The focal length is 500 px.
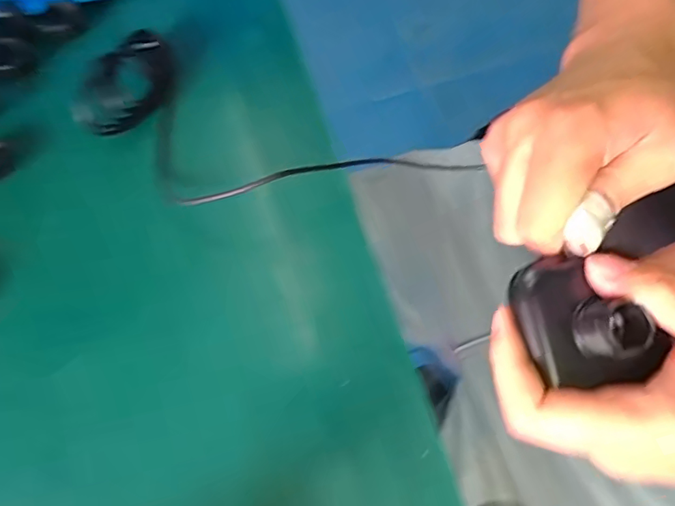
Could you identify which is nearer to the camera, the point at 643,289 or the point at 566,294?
the point at 643,289

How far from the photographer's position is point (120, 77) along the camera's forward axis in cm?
30.7

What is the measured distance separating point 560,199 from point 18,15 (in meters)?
0.353

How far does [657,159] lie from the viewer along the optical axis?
0.190 metres

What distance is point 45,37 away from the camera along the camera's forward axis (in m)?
0.334

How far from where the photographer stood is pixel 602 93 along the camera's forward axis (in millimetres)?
194

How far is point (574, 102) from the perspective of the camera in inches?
7.67

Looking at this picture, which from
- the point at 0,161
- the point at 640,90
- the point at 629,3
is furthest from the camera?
the point at 0,161

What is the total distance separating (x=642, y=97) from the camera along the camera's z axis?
0.624ft

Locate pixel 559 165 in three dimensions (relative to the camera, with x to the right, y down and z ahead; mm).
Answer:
(85, -34, 191)

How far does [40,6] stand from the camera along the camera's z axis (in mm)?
341

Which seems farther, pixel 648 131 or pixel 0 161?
pixel 0 161

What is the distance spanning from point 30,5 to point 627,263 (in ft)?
1.277

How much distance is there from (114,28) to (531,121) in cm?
28.7

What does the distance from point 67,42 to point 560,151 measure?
32.0 cm

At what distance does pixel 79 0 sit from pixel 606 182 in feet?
1.160

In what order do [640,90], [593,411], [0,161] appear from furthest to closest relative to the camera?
1. [0,161]
2. [640,90]
3. [593,411]

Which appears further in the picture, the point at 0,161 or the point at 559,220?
the point at 0,161

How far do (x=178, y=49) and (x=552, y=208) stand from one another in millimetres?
270

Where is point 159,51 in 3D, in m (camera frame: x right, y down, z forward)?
(-0.116, -0.131, 0.326)

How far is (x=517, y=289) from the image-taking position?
19.7cm

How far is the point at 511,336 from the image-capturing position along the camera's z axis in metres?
0.191

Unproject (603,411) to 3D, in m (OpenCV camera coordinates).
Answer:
(0.090, 0.054, 0.169)
